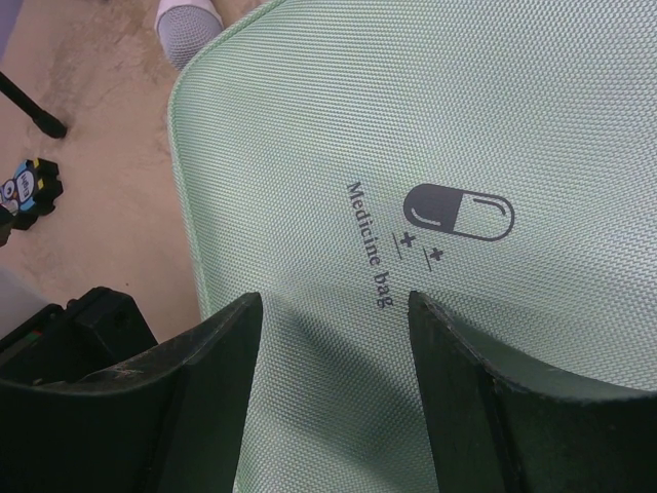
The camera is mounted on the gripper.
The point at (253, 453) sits 163 millimetres from the camera.
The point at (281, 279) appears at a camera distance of 168 millimetres.
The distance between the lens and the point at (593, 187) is 132 millimetres.
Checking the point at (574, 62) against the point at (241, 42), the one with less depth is the point at (574, 62).
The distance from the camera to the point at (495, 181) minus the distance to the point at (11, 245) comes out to -274 millimetres.
